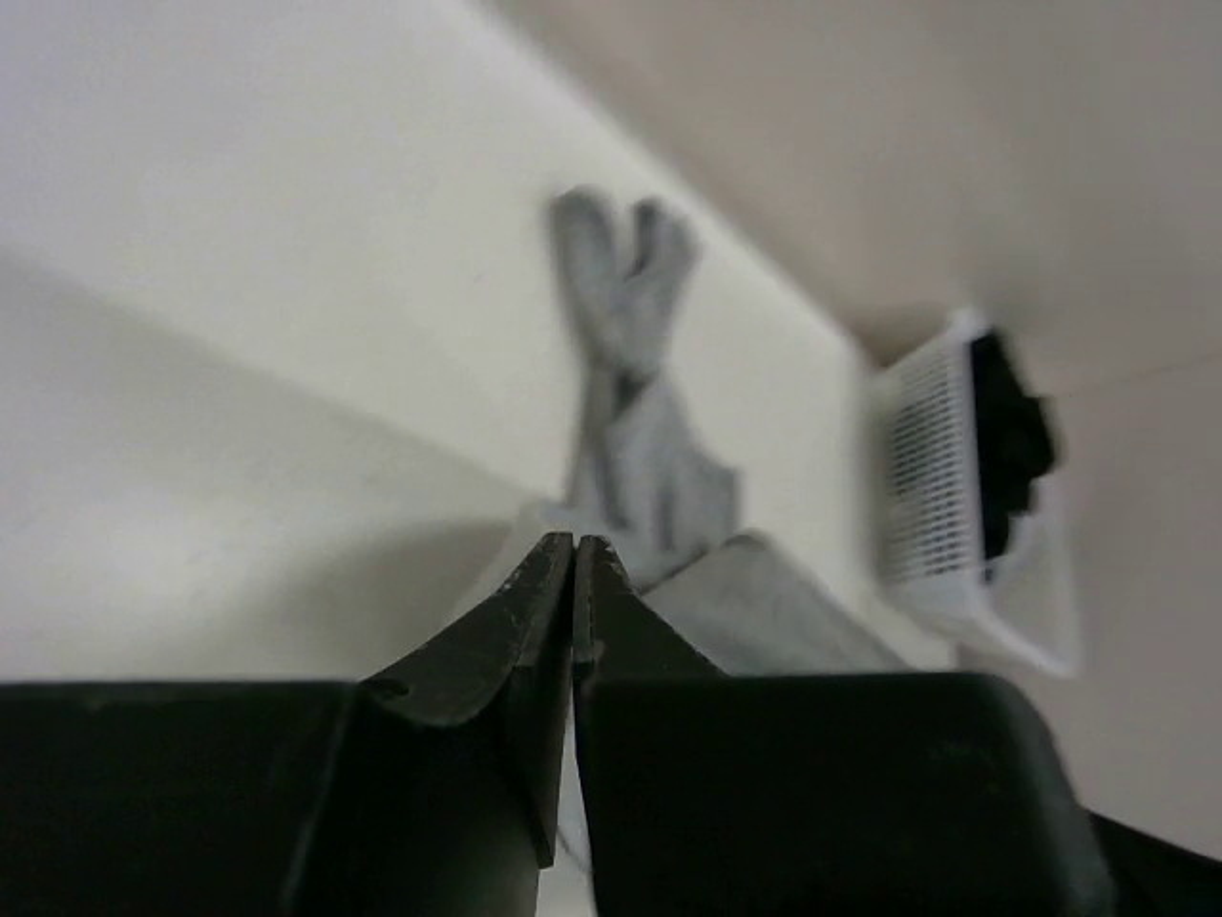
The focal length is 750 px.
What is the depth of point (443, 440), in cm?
45.0
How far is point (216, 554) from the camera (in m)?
0.34
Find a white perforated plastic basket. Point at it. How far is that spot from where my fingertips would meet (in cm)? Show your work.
Where the fingertips would meet: at (573, 552), depth ≈ 14.9 cm
White perforated plastic basket: at (930, 428), depth ≈ 73.2 cm
Ahead = object depth − fingertip depth = 73.2 − 14.9 = 58.3 cm
Right of the fingertips ≈ 33.5 cm
Down from the fingertips ≈ -5.6 cm
Total distance = √(ahead² + right² + down²) = √(58.3² + 33.5² + (-5.6)²) = 67.5 cm
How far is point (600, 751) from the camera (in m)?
0.03
